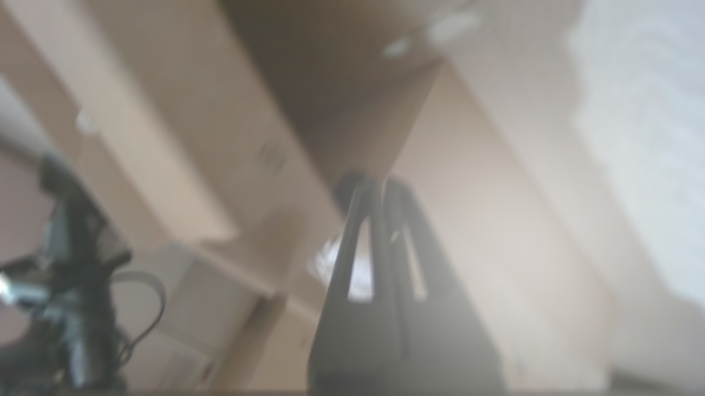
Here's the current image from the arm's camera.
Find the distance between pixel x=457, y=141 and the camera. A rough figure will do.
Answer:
8 in
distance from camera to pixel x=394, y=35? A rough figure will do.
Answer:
9 in
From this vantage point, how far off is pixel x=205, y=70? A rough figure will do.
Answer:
5 in
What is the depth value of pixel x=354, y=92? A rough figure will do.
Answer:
11 in
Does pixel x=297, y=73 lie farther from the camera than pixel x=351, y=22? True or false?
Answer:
True
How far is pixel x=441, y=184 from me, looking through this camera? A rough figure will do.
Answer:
8 in
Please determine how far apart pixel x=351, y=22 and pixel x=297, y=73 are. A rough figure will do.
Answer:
3 in
